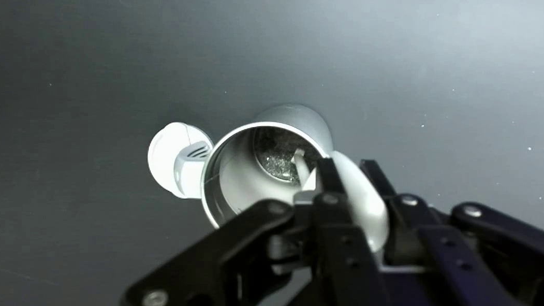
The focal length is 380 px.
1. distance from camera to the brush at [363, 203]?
Its depth is about 5 inches.
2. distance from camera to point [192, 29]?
Its depth is about 18 inches.
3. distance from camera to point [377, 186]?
Its depth is about 6 inches.
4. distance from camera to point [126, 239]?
Its depth is about 21 inches.
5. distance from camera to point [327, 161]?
Its depth is about 6 inches.
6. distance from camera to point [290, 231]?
Its depth is about 5 inches.
